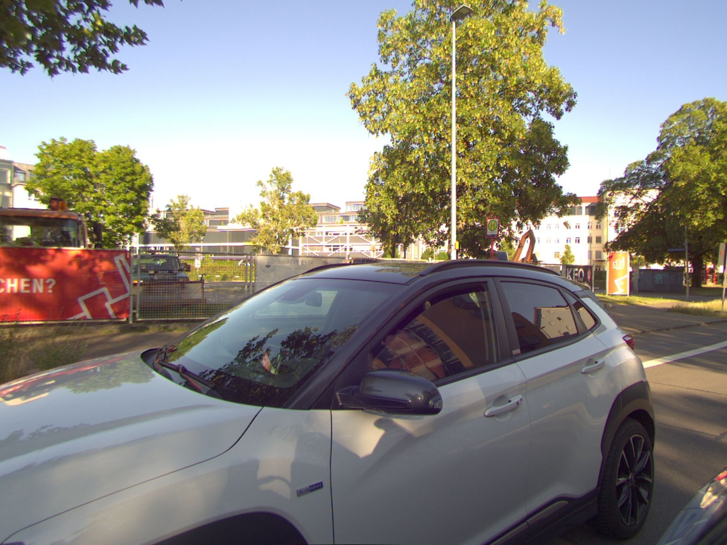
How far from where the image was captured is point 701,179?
67.3 feet

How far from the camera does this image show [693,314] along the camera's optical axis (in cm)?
1744

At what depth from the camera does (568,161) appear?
1536cm

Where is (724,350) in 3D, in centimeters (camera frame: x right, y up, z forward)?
(754, -157, 969)

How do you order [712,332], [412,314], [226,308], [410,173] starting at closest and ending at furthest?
[226,308]
[412,314]
[712,332]
[410,173]

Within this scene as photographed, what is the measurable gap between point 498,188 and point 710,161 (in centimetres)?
1281

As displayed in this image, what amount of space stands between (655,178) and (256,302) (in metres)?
42.7

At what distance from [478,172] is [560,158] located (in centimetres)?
274

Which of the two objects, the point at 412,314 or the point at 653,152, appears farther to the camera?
the point at 653,152

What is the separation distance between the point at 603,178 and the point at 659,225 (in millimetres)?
5976

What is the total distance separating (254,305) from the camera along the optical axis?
2.49 m

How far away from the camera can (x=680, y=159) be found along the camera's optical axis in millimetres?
21560

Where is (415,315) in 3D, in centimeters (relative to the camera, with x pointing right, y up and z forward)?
(43, -35, 383)

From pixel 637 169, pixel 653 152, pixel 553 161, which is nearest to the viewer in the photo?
pixel 553 161

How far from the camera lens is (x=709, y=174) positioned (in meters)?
20.8

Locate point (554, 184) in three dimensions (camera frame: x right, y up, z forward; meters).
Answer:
(7.10, 3.18, 17.02)

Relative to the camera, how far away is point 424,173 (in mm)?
16370

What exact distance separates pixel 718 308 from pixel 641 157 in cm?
2486

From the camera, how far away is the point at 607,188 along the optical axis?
39820 millimetres

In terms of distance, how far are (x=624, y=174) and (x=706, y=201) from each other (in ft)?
62.6

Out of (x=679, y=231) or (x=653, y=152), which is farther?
(x=653, y=152)

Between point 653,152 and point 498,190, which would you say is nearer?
point 498,190

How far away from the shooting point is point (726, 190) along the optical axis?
21.6 m
